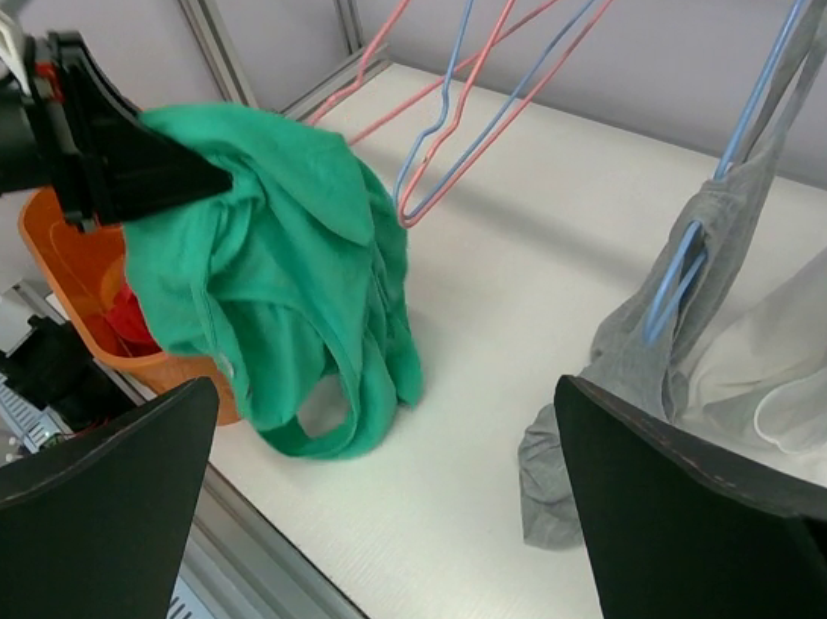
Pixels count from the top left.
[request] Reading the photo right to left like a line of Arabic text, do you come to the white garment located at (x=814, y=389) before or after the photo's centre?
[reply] before
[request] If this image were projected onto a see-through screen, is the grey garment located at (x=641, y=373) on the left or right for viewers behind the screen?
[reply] left
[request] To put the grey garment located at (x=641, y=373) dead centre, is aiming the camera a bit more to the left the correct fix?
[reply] no
